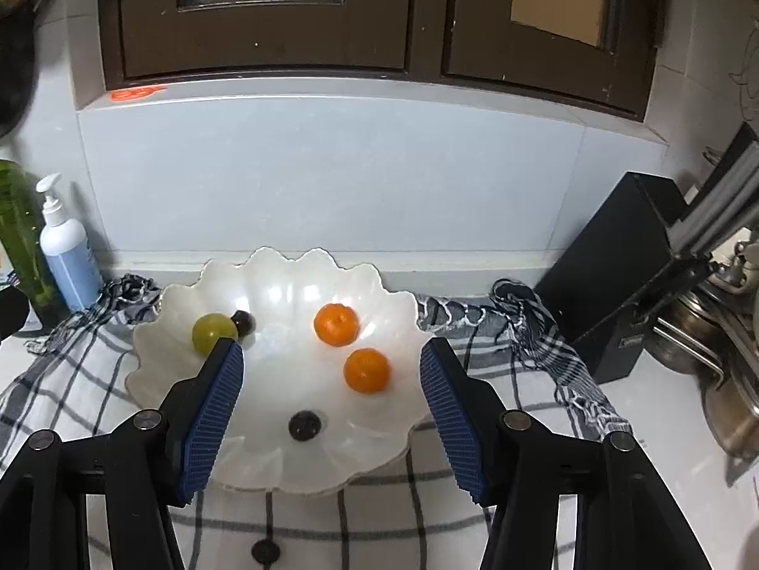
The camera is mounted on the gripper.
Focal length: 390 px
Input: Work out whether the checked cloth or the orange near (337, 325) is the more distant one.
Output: the orange
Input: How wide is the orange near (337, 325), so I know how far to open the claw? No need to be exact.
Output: 5 cm
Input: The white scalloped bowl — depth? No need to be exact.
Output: 38 cm
